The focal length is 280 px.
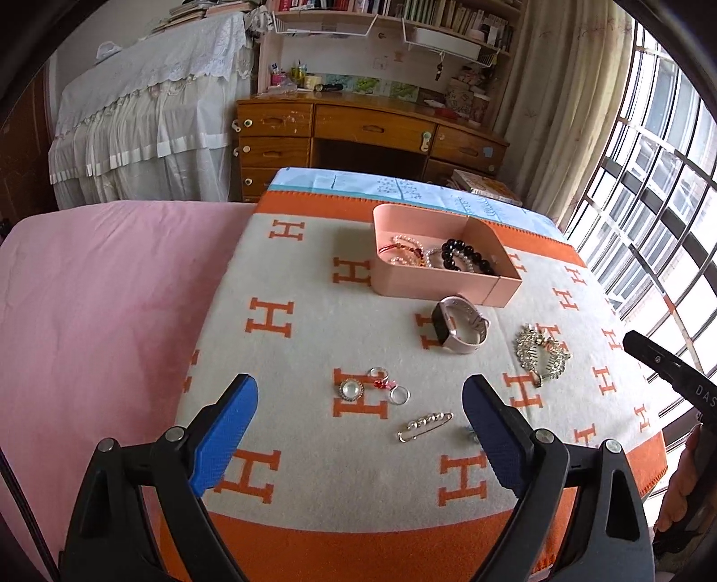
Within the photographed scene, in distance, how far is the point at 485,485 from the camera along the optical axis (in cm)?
17.8

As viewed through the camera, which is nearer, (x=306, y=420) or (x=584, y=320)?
(x=306, y=420)

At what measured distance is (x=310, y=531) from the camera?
0.480 feet

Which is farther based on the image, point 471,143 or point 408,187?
point 471,143

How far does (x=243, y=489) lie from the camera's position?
0.521 feet

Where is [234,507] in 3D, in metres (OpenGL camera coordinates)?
(-0.091, -0.151, -0.148)

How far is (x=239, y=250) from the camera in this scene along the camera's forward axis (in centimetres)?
32.3

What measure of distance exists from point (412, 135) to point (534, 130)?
0.520 metres

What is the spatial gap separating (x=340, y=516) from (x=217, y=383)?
150 millimetres

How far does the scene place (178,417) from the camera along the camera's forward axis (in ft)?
0.608

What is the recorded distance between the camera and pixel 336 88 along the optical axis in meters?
1.143

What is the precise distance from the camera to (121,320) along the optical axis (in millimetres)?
362

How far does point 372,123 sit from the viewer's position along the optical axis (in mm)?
937

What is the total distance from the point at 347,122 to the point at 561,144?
81.5 cm

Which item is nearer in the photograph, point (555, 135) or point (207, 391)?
point (207, 391)

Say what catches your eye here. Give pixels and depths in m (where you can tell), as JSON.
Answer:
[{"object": "pink box", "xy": [442, 287], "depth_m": 0.292}, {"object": "pink watch", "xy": [462, 325], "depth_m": 0.290}, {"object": "sparkly silver brooch", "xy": [540, 354], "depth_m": 0.276}, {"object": "silver pin", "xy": [424, 425], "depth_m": 0.212}, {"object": "pink bed sheet", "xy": [98, 287]}]

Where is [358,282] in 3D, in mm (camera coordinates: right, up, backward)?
(2, 24, -312)

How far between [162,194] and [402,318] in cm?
137.8
